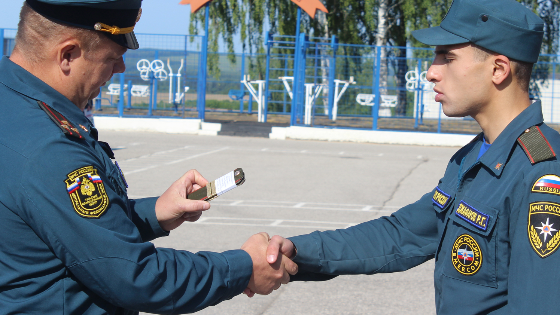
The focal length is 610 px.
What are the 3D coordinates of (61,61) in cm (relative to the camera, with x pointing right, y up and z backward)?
(-67, 30, -189)

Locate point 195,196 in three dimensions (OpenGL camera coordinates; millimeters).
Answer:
(-344, -157, -2482)

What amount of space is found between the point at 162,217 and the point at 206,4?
17631mm

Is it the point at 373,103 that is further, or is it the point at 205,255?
the point at 373,103

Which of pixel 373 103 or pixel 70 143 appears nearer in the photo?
pixel 70 143

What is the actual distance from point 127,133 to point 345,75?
745 centimetres

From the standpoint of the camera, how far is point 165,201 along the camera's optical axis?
8.15 ft

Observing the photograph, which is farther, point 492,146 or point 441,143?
point 441,143

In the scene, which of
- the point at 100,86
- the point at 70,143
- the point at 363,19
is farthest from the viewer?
the point at 363,19

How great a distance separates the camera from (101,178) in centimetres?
176

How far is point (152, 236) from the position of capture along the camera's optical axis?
2487 mm

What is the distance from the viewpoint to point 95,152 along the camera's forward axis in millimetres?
1876

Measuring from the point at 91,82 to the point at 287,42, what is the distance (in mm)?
17099

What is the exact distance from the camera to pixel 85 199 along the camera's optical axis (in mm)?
1683

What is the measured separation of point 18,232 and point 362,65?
60.4 feet

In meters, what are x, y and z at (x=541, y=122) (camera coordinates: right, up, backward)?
(0.84, 0.11, -1.93)

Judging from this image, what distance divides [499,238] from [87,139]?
1.27 metres

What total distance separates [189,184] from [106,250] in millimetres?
884

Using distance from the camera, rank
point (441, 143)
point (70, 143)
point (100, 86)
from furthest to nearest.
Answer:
point (441, 143) → point (100, 86) → point (70, 143)

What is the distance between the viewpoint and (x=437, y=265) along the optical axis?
6.83 feet

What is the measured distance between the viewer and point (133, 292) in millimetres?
1754

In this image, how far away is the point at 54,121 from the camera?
177cm

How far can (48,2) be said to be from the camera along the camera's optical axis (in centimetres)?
179
